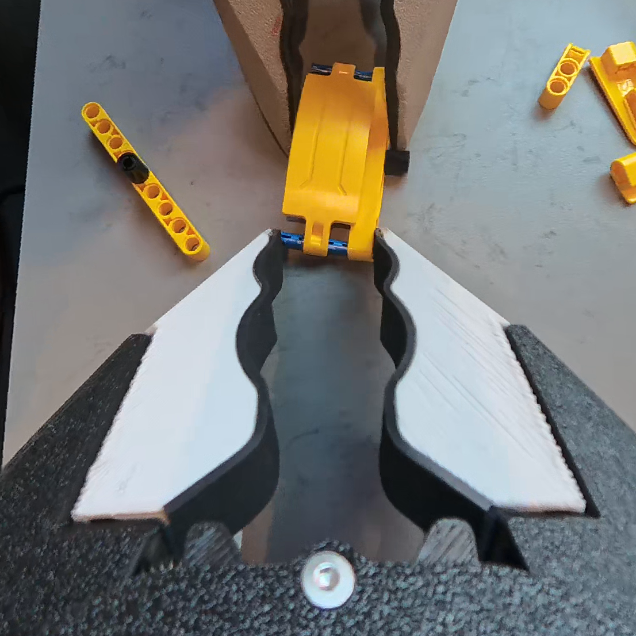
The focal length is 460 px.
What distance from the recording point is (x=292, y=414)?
14.7cm

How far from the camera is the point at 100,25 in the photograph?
177 millimetres

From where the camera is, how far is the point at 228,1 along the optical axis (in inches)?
4.87

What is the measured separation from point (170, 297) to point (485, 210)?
11.0 cm

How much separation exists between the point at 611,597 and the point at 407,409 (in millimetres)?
34

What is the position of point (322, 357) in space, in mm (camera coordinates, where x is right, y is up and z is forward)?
(2, -12, 149)

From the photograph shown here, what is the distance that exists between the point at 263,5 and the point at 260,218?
6.3cm

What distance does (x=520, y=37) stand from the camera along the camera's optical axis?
0.526ft

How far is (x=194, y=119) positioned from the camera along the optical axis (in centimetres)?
16.7

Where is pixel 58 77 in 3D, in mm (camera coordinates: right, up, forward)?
(-100, 94, 175)

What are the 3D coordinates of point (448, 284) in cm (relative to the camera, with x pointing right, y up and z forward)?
(3.1, 0.9, 10.9)

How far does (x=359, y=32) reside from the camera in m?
0.167

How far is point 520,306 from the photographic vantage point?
0.477ft

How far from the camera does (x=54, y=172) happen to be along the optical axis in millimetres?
169

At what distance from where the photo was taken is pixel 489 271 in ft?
0.485
